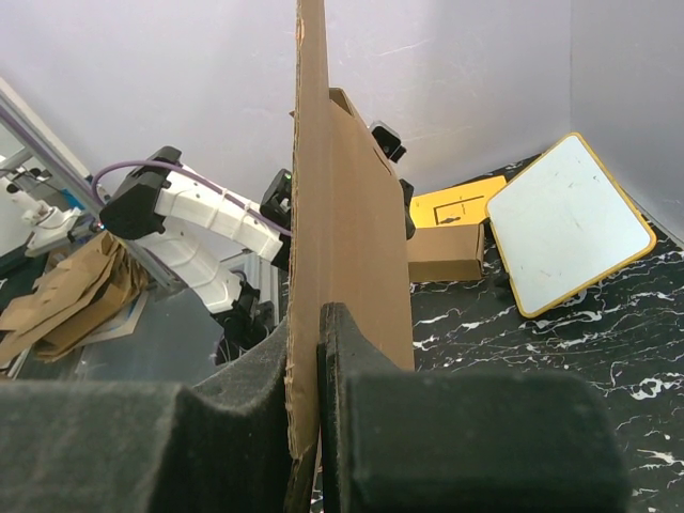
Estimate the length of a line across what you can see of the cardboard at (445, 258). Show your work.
Actual size ≈ 10.6 cm
Edge pixels: (445, 226), (446, 281)
Apparent size = √((446 - 445)² + (281 - 226)²) = 55 px
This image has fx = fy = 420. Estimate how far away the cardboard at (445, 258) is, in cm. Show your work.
Distance from the camera = focal length × actual size / apparent size = 420 × 10.6 / 55 = 80.9 cm
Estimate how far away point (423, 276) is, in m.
0.801
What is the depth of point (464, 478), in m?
0.029
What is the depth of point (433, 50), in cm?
80.8
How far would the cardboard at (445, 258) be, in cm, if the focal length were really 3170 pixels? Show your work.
Distance from the camera = focal length × actual size / apparent size = 3170 × 10.6 / 55 = 610.9 cm
